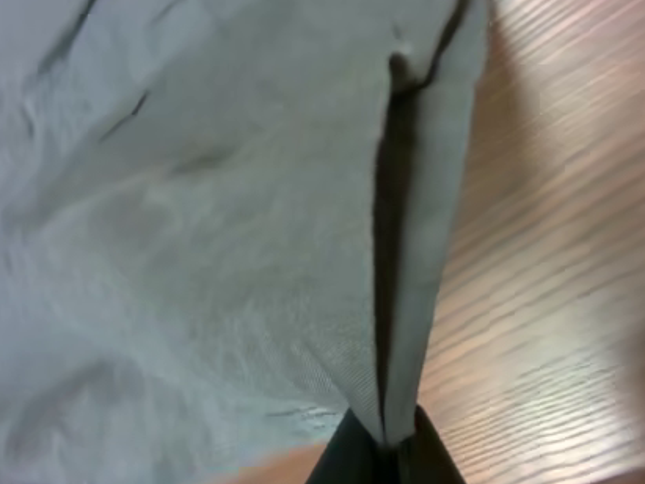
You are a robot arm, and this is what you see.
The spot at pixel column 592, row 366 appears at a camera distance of 10.7 inches.
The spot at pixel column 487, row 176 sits 10.8 inches from the camera.
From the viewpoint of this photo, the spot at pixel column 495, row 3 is 10.0 inches away.
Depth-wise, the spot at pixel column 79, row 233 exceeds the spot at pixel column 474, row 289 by 4.1 inches.
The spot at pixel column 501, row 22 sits 10.0 inches from the camera.
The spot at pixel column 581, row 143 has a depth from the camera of 9.9 inches.
